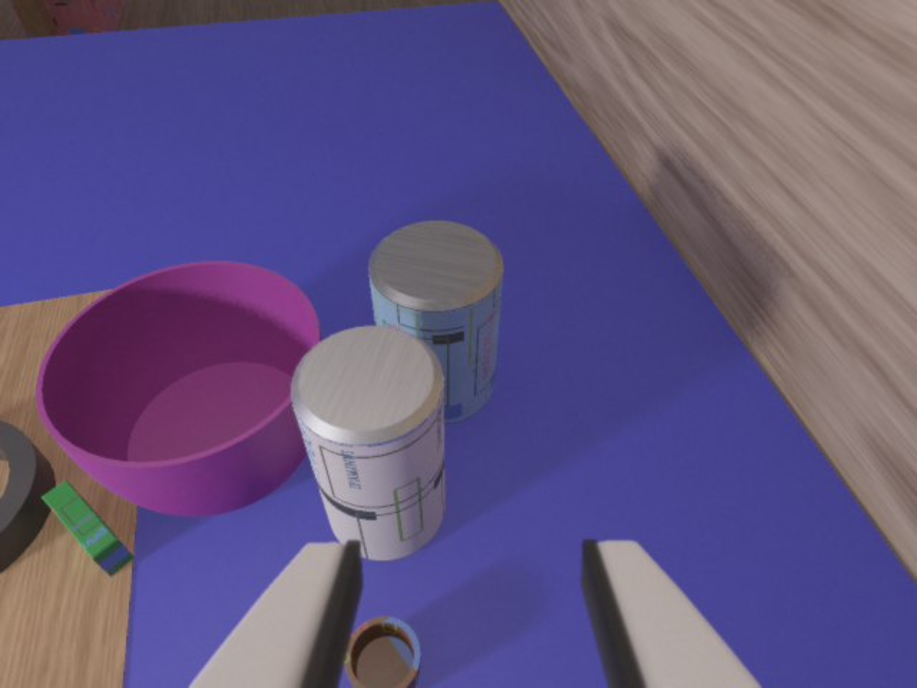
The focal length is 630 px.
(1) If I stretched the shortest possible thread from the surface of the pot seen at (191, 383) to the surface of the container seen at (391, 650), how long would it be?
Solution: approx. 9cm
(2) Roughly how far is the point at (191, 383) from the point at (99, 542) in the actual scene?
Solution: approx. 12cm
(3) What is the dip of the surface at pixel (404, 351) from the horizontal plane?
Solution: approx. 0 degrees
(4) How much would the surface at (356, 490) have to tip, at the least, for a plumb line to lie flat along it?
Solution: approx. 0 degrees
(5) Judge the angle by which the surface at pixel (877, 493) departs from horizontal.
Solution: approx. 90 degrees
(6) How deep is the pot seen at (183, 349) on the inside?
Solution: approx. 8cm
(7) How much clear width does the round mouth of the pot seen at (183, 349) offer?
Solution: approx. 14cm
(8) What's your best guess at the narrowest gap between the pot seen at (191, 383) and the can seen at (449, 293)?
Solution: approx. 3cm
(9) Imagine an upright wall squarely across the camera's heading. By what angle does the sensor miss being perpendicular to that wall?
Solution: approx. 42 degrees
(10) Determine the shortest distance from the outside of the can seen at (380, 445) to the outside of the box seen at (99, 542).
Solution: approx. 10cm
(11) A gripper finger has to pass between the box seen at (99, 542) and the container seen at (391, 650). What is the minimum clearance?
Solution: approx. 13cm
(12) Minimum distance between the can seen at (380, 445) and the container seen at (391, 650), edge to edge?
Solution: approx. 4cm
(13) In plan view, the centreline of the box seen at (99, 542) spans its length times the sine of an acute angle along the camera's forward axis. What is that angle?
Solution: approx. 40 degrees
